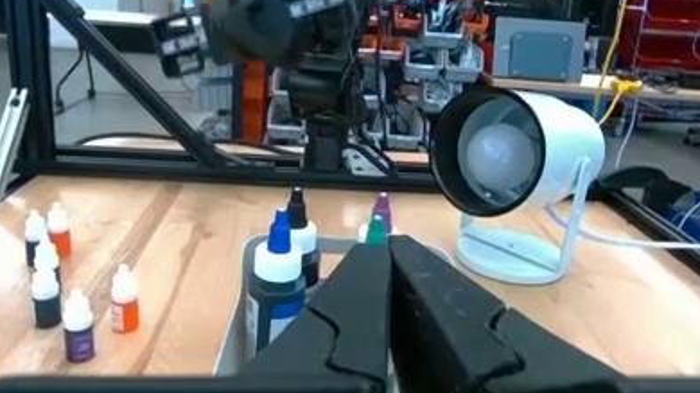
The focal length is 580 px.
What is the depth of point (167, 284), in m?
0.49
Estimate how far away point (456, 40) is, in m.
2.23
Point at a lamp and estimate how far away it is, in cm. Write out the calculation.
Position in the image: (516, 144)
Opposite edges: (431, 158), (584, 208)
Span in the image = √((584 − 431)² + (208 − 158)²) = 161 px
Real span ≈ 14.1 cm
Distance from the camera = focal length × real span ÷ span in the image = 580 × 14.1 ÷ 161 = 50.8 cm
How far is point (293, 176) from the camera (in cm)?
73.1
